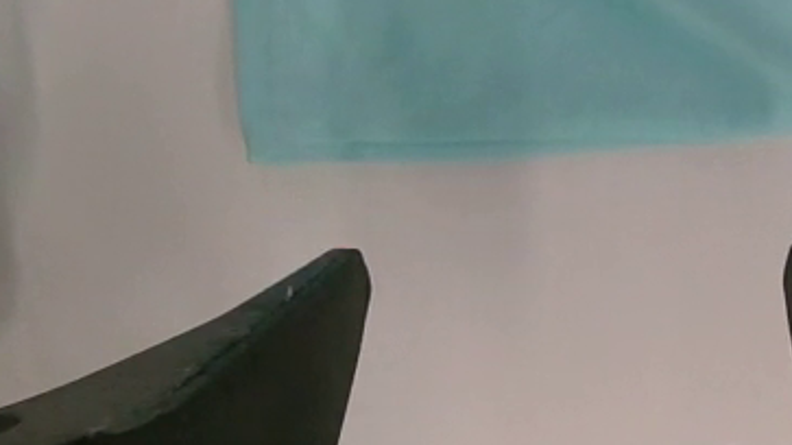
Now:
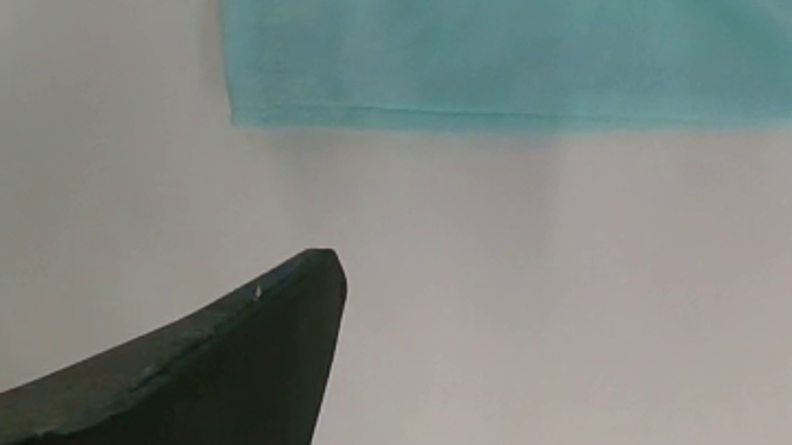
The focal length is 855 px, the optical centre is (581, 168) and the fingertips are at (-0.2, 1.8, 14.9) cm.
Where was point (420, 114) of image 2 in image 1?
[411, 146]
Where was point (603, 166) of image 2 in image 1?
[577, 184]
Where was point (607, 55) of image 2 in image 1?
[572, 85]
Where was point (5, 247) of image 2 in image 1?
[60, 280]
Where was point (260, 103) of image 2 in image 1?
[271, 143]
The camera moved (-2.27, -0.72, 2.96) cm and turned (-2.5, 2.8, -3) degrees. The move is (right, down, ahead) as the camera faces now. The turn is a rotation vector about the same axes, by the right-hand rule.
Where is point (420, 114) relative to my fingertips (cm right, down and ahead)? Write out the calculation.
In image 1: (411, 146)
Lens distortion: small
Corrected for the turn = (411, 146) rotated by (2.5, -2.8, 3) degrees = (369, 98)
Shift in x = 369 - 420 = -51 px
Pixels from centre = 369 - 581 = -212 px
Depth = (focal length * move right - pixels from centre * move ahead) / shift = (855 * (-2.27) - (-212) * 2.96) / (-51) = (-1940.85 - (-627.52)) / (-51) = -1313.33 / (-51) = 25.8 cm
Right of the camera = (x - centre x) * depth / focal length = (420 - 581) * 25.8 / 855 = -4.9 cm
Down from the camera = (y - centre y) * depth / focal length = (114 - 168) * 25.8 / 855 = -1.6 cm
Offset = (right, down, depth) - fingertips = (-4.9, -1.6, 25.8) - (-0.2, 1.8, 14.9) = (-4.7, -3.4, 10.9) cm
If I closed now, would that point be between the fingertips? no
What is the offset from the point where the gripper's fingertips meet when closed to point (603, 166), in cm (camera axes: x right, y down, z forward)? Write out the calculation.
In image 1: (577, 184)
Lens distortion: small
Corrected for the turn = (577, 184) rotated by (2.5, -2.8, 3) degrees = (535, 145)
Shift in x = 535 - 603 = -68 px
Pixels from centre = 535 - 581 = -46 px
Depth = (focal length * move right - pixels from centre * move ahead) / shift = (855 * (-2.27) - (-46) * 2.96) / (-68) = (-1940.85 - (-136.16)) / (-68) = -1804.69 / (-68) = 26.5 cm
Right of the camera = (x - centre x) * depth / focal length = (603 - 581) * 26.5 / 855 = 0.7 cm
Down from the camera = (y - centre y) * depth / focal length = (166 - 168) * 26.5 / 855 = -0.1 cm
Offset = (right, down, depth) - fingertips = (0.7, -0.1, 26.5) - (-0.2, 1.8, 14.9) = (0.9, -1.9, 11.6) cm
If I closed now, would that point be between the fingertips? no
